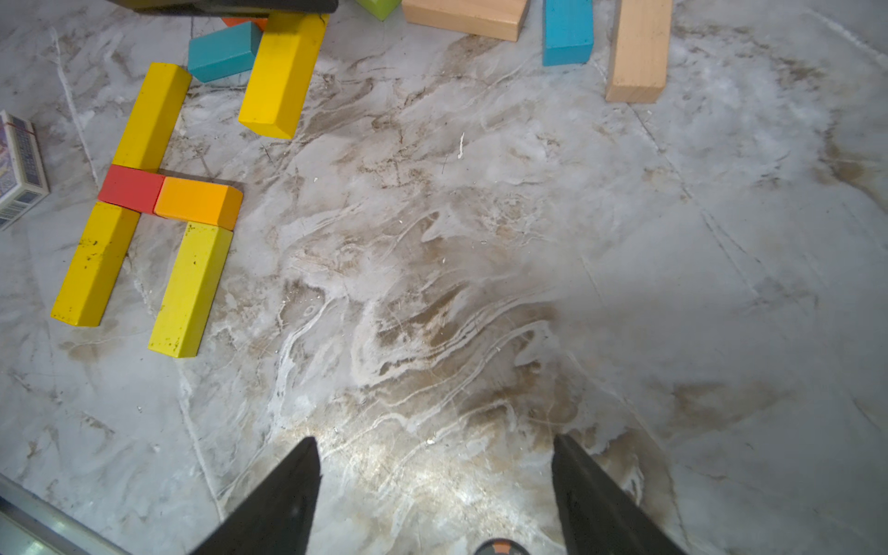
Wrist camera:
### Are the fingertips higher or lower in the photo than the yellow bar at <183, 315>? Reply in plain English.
The fingertips are lower in the photo.

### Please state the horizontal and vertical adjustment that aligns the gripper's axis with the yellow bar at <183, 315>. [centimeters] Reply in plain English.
The alignment correction needed for the yellow bar at <183, 315> in gripper coordinates is 17.9 centimeters left and 3.2 centimeters down.

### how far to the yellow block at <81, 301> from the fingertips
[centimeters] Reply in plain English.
roughly 30.8 centimeters

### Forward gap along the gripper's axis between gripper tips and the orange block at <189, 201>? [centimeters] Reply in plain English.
About 16.7 centimeters, forward only.

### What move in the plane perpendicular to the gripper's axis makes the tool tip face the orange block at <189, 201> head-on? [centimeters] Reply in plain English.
18.7 centimeters left and 3.1 centimeters up in the gripper frame.

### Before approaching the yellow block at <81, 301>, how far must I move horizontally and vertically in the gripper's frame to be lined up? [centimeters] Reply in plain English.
The sideways and vertical offset from the gripper's axis to the yellow block at <81, 301> is 27.3 centimeters left and 3.4 centimeters down.

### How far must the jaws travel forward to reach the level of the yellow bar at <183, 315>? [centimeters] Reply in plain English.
Estimated 11.9 centimeters.

